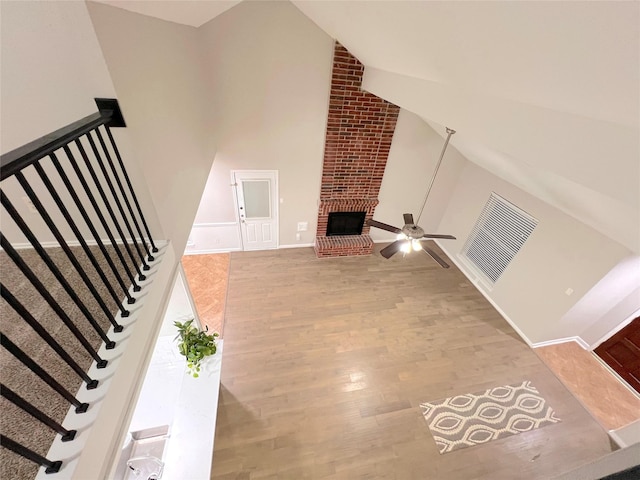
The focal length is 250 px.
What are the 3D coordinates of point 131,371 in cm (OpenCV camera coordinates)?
(-107, 75, 143)

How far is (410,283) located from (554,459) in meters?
2.95

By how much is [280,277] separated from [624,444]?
534 centimetres

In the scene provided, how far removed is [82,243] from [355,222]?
16.0 ft

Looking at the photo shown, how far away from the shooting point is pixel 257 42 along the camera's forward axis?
11.7ft

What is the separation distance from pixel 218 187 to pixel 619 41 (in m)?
4.90

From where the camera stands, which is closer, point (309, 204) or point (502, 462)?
point (502, 462)

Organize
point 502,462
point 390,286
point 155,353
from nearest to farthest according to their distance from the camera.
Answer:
1. point 502,462
2. point 155,353
3. point 390,286

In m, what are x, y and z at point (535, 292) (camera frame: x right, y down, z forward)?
(3.59, 0.87, 4.18)

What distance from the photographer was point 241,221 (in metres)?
5.18

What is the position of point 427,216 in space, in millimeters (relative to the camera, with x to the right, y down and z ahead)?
(2585, -565, 6047)

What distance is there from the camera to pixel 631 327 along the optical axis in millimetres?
3971

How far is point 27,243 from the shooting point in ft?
7.00

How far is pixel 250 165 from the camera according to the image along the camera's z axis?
458 centimetres

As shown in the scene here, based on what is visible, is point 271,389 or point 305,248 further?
point 305,248

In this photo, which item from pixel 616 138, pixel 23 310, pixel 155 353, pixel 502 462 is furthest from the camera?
pixel 155 353

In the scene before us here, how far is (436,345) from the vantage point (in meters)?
4.16

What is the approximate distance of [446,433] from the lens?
324 centimetres

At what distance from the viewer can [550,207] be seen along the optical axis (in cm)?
386

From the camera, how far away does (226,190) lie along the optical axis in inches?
189

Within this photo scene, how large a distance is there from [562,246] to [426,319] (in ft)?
7.56

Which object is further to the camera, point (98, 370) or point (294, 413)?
point (294, 413)

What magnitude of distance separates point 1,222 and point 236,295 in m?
3.05
